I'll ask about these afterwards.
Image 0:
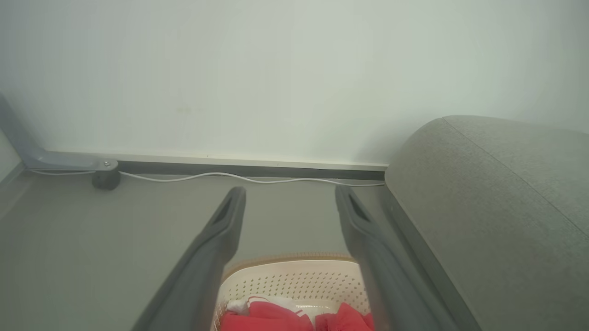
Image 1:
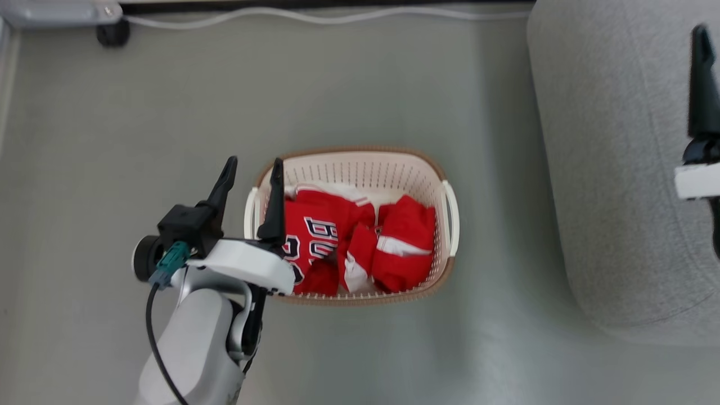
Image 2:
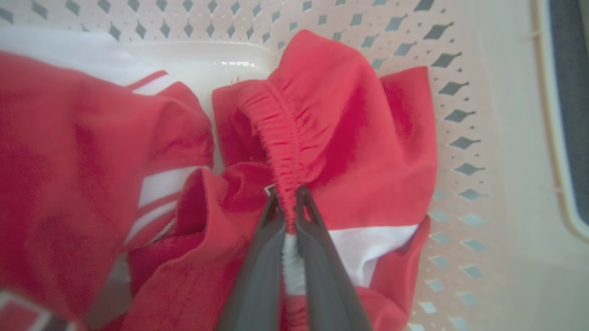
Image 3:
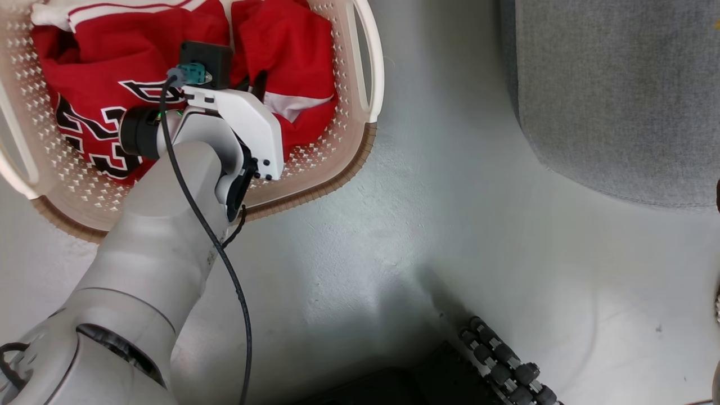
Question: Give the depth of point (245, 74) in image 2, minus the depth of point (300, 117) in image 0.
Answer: -45.8 centimeters.

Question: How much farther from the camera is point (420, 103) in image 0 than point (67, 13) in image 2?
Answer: 55.3 centimeters.

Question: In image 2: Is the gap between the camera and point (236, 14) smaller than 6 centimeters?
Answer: Nope.

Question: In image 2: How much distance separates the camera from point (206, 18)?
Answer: Roughly 13.6 centimeters.

